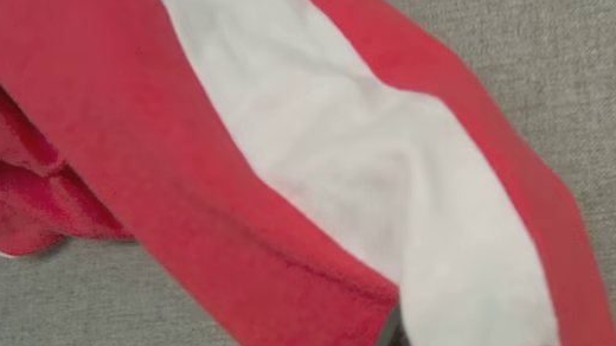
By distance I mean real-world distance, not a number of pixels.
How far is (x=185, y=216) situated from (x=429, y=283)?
54 millimetres

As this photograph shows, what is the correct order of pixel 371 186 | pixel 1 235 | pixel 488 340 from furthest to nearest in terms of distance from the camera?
pixel 1 235 > pixel 371 186 > pixel 488 340

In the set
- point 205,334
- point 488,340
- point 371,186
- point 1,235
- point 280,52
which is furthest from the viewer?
point 1,235

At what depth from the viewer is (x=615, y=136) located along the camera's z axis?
0.127 metres

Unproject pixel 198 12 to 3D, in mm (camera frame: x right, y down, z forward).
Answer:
(-22, -33, 130)

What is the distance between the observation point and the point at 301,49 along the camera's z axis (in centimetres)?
12.3

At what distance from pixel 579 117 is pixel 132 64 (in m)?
0.098

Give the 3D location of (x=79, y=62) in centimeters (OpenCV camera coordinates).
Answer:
(-4.5, -2.2, 12.9)

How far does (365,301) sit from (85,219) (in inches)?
3.88

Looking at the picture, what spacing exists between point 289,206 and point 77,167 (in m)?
0.048

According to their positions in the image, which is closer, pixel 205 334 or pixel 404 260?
pixel 404 260

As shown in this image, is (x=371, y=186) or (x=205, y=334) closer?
(x=371, y=186)

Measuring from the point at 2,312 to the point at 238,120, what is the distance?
121 millimetres

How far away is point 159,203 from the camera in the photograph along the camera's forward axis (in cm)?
11.9

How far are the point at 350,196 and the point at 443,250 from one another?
2.3cm

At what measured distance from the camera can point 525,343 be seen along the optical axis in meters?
0.071

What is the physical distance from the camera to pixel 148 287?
6.63 inches

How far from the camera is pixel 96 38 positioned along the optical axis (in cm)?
12.9

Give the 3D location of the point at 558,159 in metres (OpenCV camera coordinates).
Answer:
(0.059, -0.003, 0.131)

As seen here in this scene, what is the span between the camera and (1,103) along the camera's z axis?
6.36 inches

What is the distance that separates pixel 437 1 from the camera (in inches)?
6.27

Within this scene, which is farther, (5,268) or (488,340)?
(5,268)

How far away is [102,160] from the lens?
0.125 m
